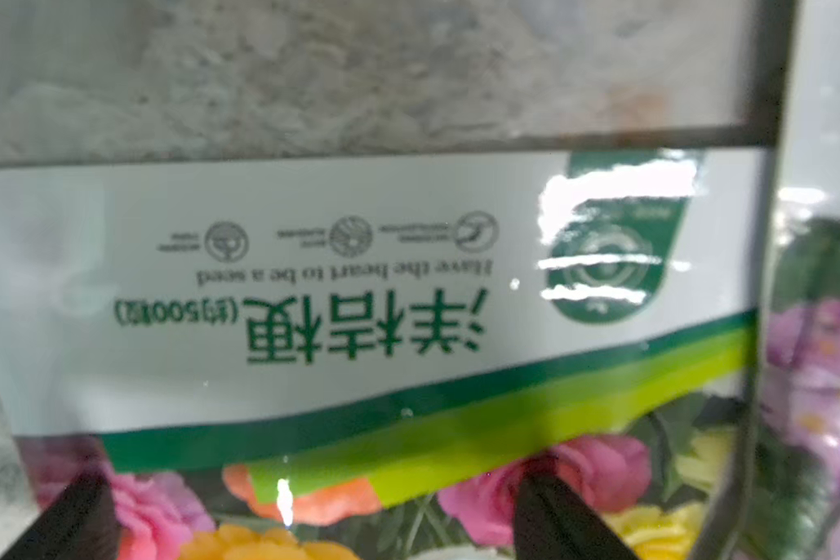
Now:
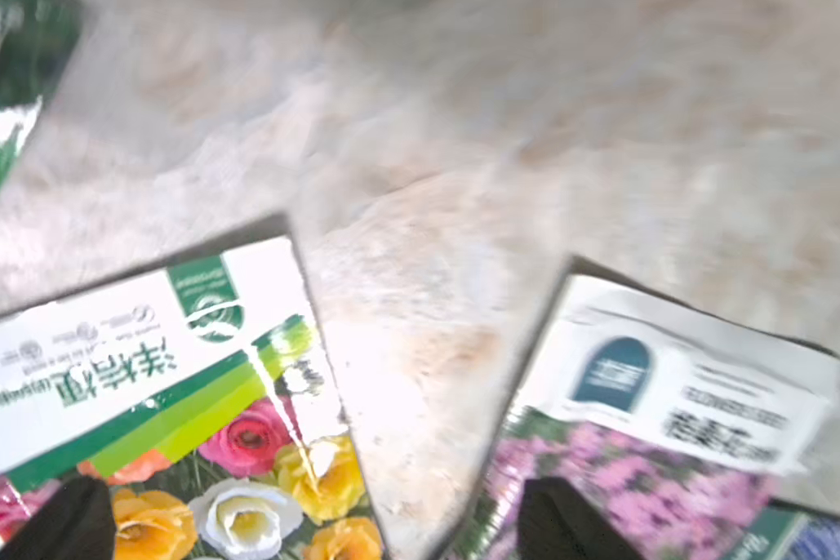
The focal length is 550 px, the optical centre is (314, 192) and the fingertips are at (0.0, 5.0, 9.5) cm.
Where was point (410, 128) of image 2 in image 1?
out of view
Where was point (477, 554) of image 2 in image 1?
[799, 552]
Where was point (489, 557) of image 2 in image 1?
[830, 547]
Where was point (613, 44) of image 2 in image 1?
out of view
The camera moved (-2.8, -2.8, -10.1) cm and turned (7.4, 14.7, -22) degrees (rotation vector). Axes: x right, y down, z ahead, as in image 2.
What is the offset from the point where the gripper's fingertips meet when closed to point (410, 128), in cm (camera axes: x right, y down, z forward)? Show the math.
Match in image 1: out of view, so can't triangulate
Depth ≈ 14.6 cm
Right of the camera = (x − centre x) × depth ÷ focal length = (410 − 314) × 14.6 ÷ 550 = 2.5 cm
Down from the camera = (y − centre y) × depth ÷ focal length = (128 − 192) × 14.6 ÷ 550 = -1.7 cm
From the fingertips = (right, down, depth) − fingertips = (2.5, -1.7, 14.6) − (0.0, 5.0, 9.5) = (2.5, -6.7, 5.1) cm
If I closed now, would that point be between the fingertips? no
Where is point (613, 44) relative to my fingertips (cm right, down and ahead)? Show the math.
Match in image 1: out of view, so can't triangulate
Depth ≈ 14.3 cm
Right of the camera ≈ 7.8 cm
Down from the camera ≈ -3.6 cm
From the fingertips = (right, down, depth) − fingertips = (7.8, -3.6, 14.3) − (0.0, 5.0, 9.5) = (7.8, -8.6, 4.8) cm
If I closed now, would that point be between the fingertips? no
